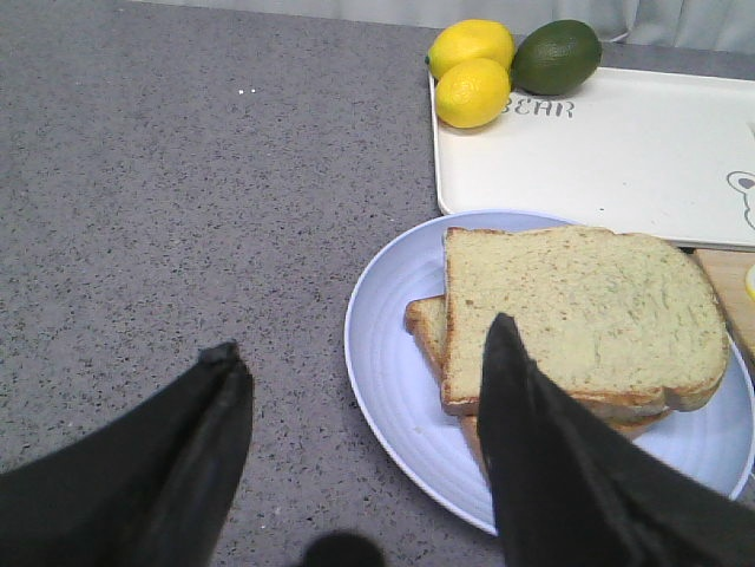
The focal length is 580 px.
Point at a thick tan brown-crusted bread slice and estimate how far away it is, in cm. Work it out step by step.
Location: (615, 312)
Opposite edges: (448, 320), (725, 326)
Size in the image = sqrt((725 - 448)**2 + (326 - 320)**2) = 277 px
True size ~ 14.2 cm
Depth = focal length * true size / size in the image = 580 * 14.2 / 277 = 29.7 cm
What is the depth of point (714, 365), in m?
0.289
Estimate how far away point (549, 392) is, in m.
0.096
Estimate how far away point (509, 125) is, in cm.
53.8
